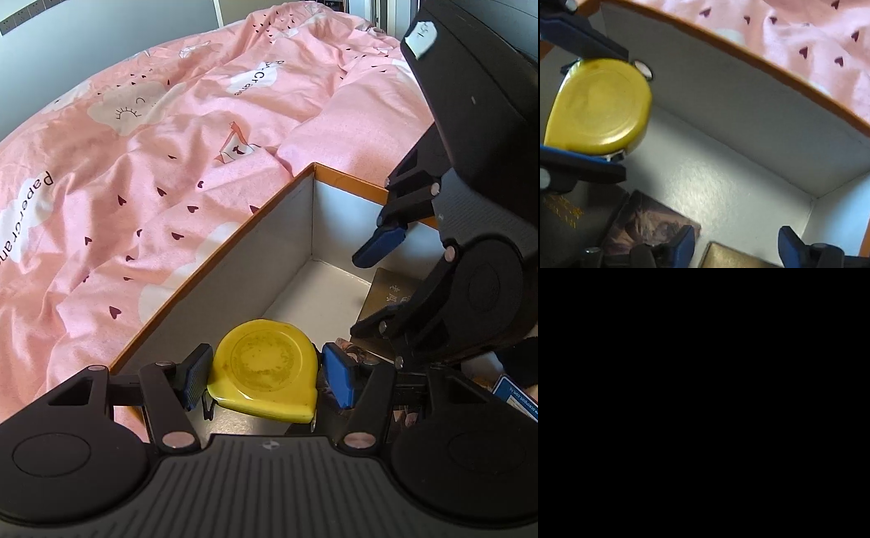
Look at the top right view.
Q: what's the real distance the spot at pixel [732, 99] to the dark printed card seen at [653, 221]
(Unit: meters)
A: 0.10 meters
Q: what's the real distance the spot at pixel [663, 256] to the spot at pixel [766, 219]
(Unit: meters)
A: 0.14 meters
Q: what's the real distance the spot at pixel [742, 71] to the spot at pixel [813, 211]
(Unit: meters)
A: 0.13 meters
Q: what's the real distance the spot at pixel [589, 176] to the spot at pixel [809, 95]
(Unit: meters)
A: 0.11 meters
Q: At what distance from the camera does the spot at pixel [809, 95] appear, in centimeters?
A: 14 centimeters
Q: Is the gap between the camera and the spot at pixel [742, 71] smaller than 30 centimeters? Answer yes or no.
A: yes
